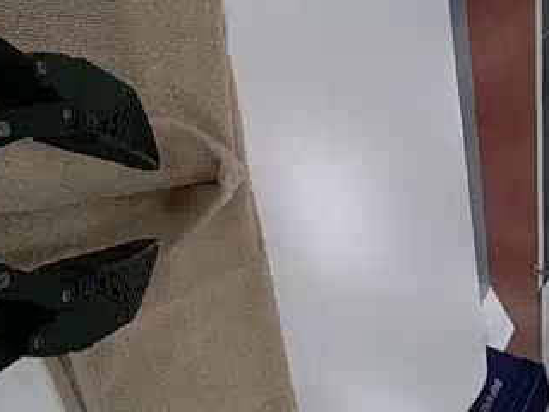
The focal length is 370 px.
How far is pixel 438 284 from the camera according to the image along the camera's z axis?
51.3 cm

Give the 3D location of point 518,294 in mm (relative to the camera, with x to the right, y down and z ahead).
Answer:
(1903, 688, 2803)

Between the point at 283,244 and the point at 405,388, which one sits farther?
the point at 405,388

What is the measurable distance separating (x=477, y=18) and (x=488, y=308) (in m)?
1.569

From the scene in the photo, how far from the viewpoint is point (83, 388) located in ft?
0.818

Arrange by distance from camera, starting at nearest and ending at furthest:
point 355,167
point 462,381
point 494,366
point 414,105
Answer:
point 355,167
point 414,105
point 462,381
point 494,366

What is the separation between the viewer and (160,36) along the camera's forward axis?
0.232 meters

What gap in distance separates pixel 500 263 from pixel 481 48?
145.4 cm

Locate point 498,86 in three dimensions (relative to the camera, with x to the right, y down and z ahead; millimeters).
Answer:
(1355, -721, 2179)

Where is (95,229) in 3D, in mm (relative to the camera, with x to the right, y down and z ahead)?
(-113, 15, 238)

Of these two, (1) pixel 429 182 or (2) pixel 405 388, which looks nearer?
(1) pixel 429 182

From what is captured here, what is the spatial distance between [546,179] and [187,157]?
3244mm

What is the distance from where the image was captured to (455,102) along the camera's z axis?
0.463 metres

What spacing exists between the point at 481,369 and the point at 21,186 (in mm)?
742

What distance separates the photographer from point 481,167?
7.258 ft

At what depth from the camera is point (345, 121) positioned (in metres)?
0.360

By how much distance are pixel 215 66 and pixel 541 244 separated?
11.152ft

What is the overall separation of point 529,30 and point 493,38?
444 mm

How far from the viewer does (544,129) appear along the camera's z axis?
8.404 feet

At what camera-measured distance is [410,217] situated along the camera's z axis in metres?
0.447

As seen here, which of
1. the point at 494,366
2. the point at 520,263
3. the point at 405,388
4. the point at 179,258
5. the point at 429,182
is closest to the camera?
the point at 179,258

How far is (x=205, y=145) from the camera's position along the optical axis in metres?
0.259

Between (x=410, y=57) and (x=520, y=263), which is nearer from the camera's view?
(x=410, y=57)
